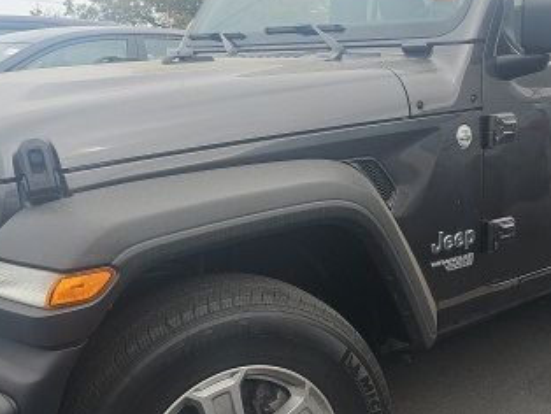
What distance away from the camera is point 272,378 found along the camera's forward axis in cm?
202

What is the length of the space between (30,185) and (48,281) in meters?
0.22

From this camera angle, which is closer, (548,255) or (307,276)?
(307,276)

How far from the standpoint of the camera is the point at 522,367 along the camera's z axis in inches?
144

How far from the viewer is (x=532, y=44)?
2.57 metres

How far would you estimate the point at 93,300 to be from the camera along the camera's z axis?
176 centimetres

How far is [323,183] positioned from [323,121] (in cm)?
22

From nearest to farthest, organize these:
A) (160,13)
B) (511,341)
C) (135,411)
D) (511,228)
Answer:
(135,411)
(511,228)
(511,341)
(160,13)

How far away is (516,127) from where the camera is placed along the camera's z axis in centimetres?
271

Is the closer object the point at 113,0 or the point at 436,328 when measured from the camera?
the point at 436,328

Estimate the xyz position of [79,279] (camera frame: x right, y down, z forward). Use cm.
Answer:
(-42, 16, 174)

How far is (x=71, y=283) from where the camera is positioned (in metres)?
1.74

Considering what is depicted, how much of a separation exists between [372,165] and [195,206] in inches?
26.5

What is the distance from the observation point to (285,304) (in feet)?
6.66

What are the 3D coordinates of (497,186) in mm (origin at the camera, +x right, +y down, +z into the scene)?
(756, -68, 2704)

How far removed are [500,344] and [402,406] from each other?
85 cm

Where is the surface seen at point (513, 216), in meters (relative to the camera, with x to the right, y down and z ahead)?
(0.83, 0.03, 2.78)

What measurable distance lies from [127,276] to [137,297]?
19 cm

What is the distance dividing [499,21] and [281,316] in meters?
1.33

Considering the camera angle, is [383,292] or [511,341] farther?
[511,341]

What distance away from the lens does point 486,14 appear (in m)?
2.64

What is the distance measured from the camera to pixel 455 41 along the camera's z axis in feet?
8.59

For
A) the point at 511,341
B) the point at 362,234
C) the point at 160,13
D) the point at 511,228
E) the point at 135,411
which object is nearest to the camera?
the point at 135,411
